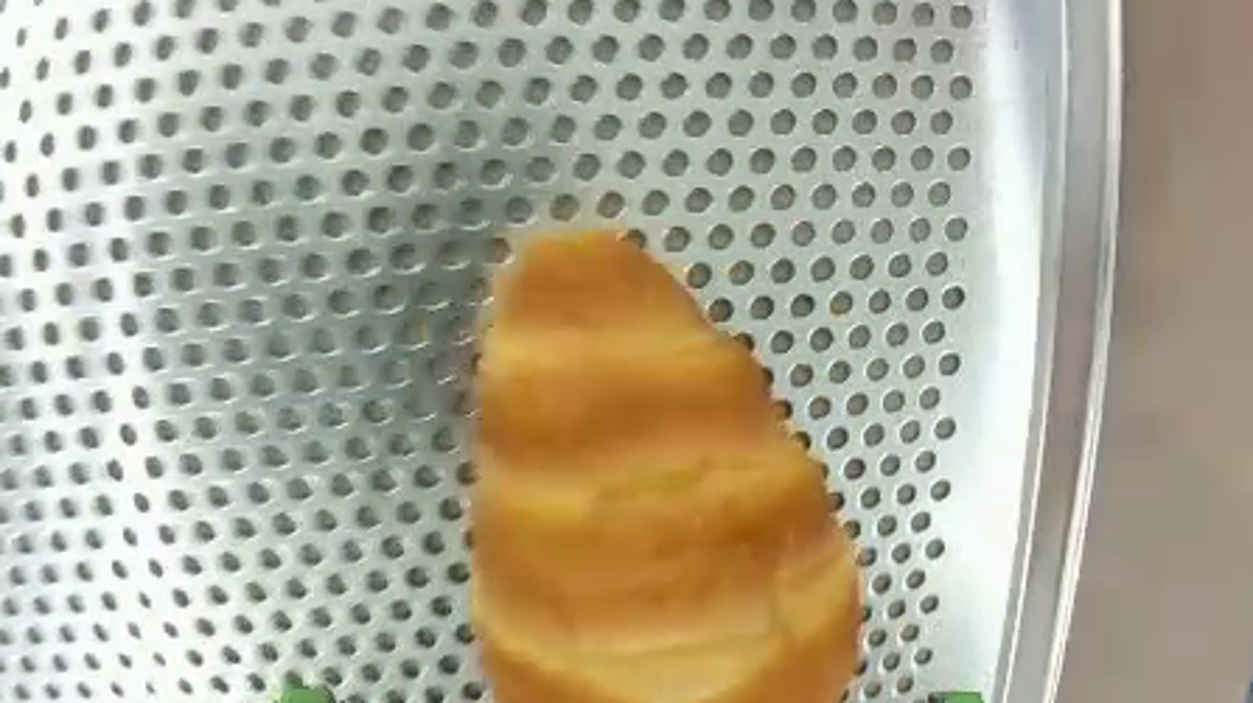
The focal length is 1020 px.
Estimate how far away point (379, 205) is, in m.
0.17
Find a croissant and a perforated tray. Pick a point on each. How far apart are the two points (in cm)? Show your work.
Croissant: at (668, 603), depth ≈ 15.4 cm
Perforated tray: at (152, 135), depth ≈ 16.1 cm
Difference in the image plane ≈ 11.9 cm
Depth difference = 16.1 - 15.4 = 0.7 cm
Total distance = sqrt(difference in the image plane^2 + depth difference^2) = sqrt(11.9^2 + 0.7^2) = 11.9 cm
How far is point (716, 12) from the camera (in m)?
0.17
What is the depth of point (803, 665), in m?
0.16
